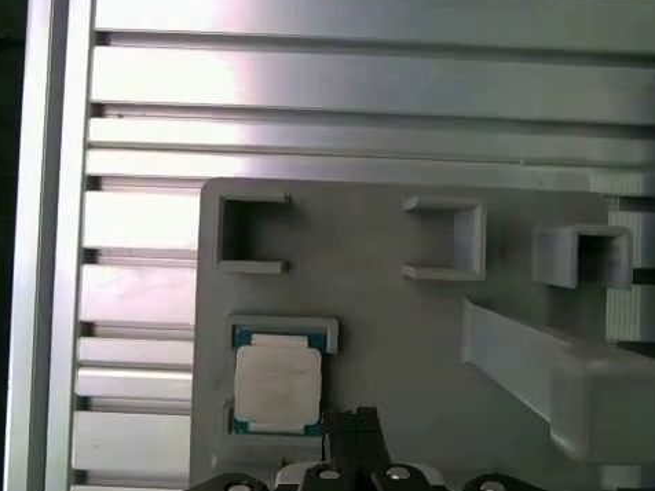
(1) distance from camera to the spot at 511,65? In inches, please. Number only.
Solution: 11.7
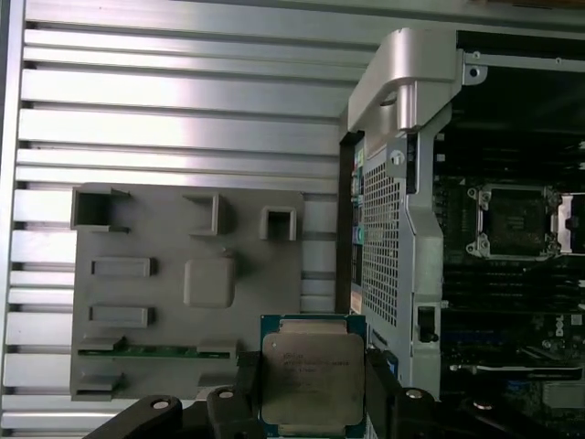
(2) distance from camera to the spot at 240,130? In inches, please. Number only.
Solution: 14.5
